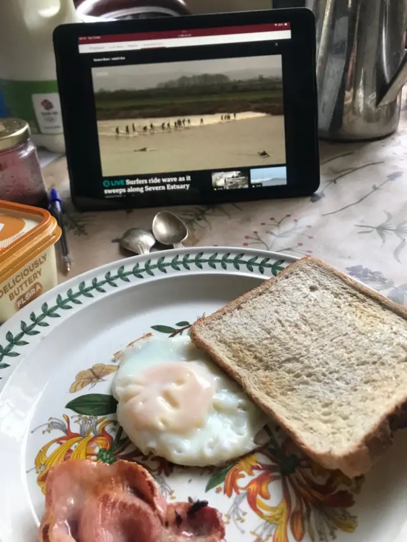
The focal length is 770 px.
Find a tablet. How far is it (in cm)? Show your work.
Location: (189, 109)
Endpoints: (63, 117), (315, 100)
Apparent span = sqrt((315 - 63)^2 + (117 - 100)^2) = 253 px
Actual span ≈ 22.4 cm
Distance from the camera = focal length * actual span / apparent span = 770 * 22.4 / 253 = 68.2 cm
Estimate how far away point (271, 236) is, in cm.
67.2
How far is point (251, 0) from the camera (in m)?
0.88
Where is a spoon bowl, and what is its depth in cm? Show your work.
Location: (169, 229)
Endpoints: (156, 215), (183, 246)
Apparent span = sqrt((183 - 156)^2 + (246 - 215)^2) = 41 px
Actual span ≈ 3.7 cm
Distance from the camera = focal length * actual span / apparent span = 770 * 3.7 / 41 = 69.5 cm
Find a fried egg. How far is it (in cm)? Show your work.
Location: (183, 404)
Endpoints: (121, 363), (253, 448)
Apparent span = sqrt((253 - 121)^2 + (448 - 363)^2) = 157 px
Actual span ≈ 10.8 cm
Distance from the camera = focal length * actual span / apparent span = 770 * 10.8 / 157 = 53.0 cm
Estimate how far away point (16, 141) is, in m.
0.64
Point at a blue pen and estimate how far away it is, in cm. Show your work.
Location: (60, 219)
Endpoints: (53, 188), (68, 272)
Apparent span = sqrt((68 - 53)^2 + (272 - 188)^2) = 85 px
Actual span ≈ 7.6 cm
Distance from the camera = focal length * actual span / apparent span = 770 * 7.6 / 85 = 68.8 cm
